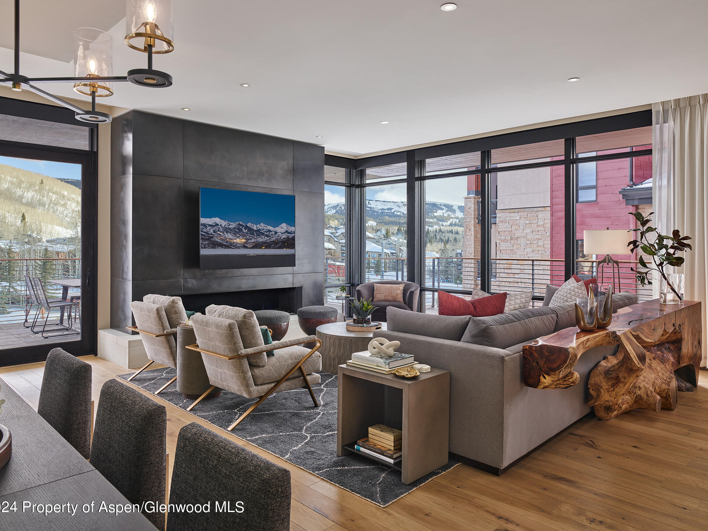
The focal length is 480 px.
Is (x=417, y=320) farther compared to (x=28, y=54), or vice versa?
(x=28, y=54)

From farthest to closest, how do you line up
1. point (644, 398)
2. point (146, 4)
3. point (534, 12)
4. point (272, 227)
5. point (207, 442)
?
point (272, 227)
point (644, 398)
point (534, 12)
point (146, 4)
point (207, 442)

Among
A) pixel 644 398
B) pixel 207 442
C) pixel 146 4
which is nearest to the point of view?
pixel 207 442

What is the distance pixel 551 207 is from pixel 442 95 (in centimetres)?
512

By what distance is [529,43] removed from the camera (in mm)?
3528

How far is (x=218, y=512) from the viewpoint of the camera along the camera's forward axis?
40.2 inches

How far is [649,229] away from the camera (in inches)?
183

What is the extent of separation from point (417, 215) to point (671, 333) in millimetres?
4133

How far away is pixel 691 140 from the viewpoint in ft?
16.1

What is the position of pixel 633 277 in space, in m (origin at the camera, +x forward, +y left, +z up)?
(6.28, -3.67, -0.16)

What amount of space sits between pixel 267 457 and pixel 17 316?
379cm

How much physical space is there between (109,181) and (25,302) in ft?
5.28

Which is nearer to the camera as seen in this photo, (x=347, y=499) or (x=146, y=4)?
(x=146, y=4)

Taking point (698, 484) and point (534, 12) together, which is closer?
point (698, 484)

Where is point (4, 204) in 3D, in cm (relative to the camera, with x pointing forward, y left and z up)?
(495, 361, 63)

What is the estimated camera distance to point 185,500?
1.12 m

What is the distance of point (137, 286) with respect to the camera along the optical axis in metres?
5.27

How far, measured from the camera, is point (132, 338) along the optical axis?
200 inches

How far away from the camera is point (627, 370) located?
339 cm

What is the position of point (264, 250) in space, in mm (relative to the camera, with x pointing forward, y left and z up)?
(6357, 1194, 199)

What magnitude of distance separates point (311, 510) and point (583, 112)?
509 centimetres

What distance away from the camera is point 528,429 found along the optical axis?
2829 millimetres

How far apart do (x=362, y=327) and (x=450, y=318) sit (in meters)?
1.72
